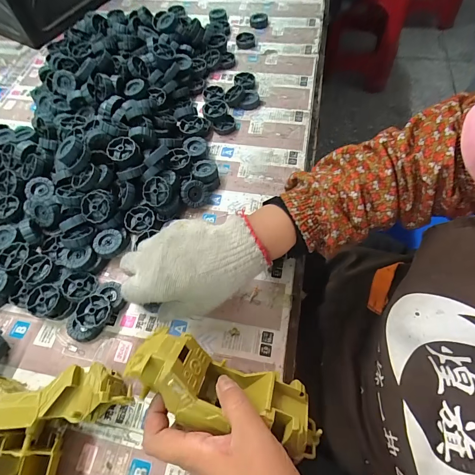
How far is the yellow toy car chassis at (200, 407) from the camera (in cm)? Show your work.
Endpoints: (130, 358), (320, 440)
Physical span: about 18.3 cm
Apparent span = sqrt((320 - 130)^2 + (440 - 358)^2) = 207 px
Focal length: about 300 px
Distance = focal length * physical span / apparent span = 300 * 18.3 / 207 = 26.5 cm
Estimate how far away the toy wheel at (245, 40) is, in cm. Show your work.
Endpoints: (235, 40), (255, 40)
Physical span: about 3.7 cm
Apparent span = 255 - 235 = 20 px
Distance = focal length * physical span / apparent span = 300 * 3.7 / 20 = 55.5 cm
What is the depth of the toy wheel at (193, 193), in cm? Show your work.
Endpoints: (180, 193), (210, 193)
Physical span: about 4.3 cm
Apparent span = 210 - 180 = 30 px
Distance = focal length * physical span / apparent span = 300 * 4.3 / 30 = 43.0 cm
